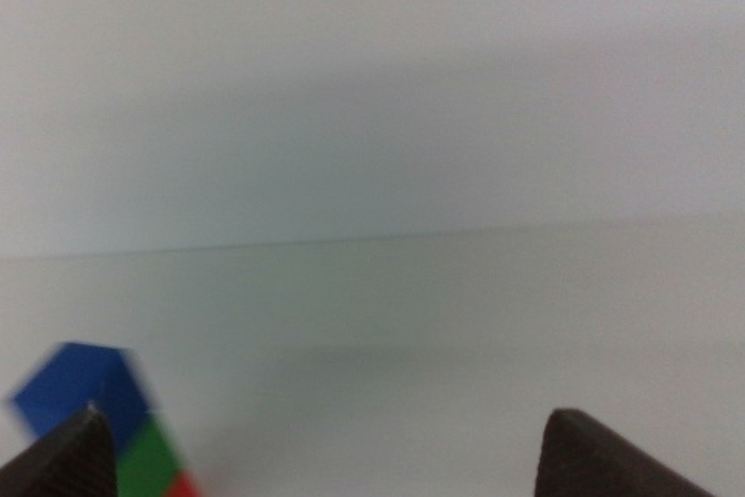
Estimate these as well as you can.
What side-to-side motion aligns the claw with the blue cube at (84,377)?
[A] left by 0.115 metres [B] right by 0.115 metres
A
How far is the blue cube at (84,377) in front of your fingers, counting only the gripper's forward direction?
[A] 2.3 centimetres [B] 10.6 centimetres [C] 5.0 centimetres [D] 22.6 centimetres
D
